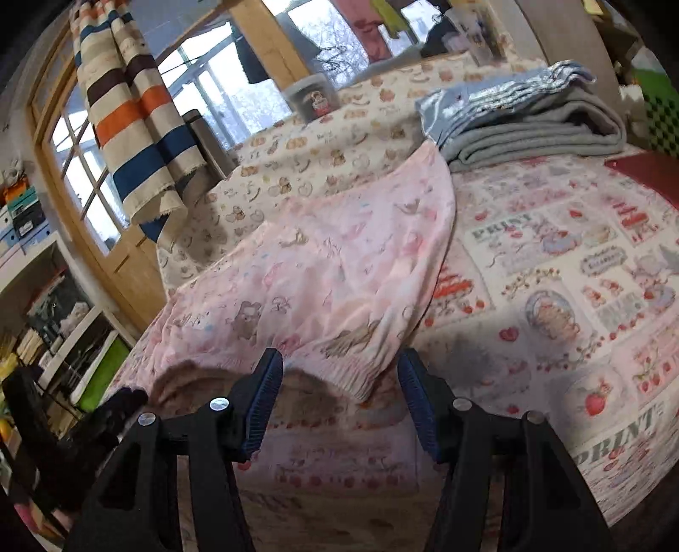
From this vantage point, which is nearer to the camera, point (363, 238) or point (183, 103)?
point (363, 238)

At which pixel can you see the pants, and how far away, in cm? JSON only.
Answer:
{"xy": [330, 271], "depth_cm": 21.5}

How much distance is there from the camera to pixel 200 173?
54.8 centimetres

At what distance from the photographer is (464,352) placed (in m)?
0.115

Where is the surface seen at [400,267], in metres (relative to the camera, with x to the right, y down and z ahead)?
(0.041, -0.013, 0.170)

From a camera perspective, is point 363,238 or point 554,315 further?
point 363,238

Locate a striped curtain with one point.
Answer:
(136,127)

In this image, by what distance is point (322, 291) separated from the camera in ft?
0.649

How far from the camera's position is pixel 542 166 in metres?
0.204

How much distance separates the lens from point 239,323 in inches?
8.07

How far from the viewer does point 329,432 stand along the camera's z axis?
116 millimetres

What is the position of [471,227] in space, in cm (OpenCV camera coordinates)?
(10.2, -4.6, 18.1)

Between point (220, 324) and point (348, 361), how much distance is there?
144 mm

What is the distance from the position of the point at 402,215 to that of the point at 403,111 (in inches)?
12.25

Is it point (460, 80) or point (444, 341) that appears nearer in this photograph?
point (444, 341)

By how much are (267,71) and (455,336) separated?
2.461ft

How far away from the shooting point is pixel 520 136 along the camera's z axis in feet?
0.759

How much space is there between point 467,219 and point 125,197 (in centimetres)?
58.2

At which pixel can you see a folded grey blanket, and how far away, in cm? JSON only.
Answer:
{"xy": [535, 127], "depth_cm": 22.3}

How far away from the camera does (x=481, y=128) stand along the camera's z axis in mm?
271
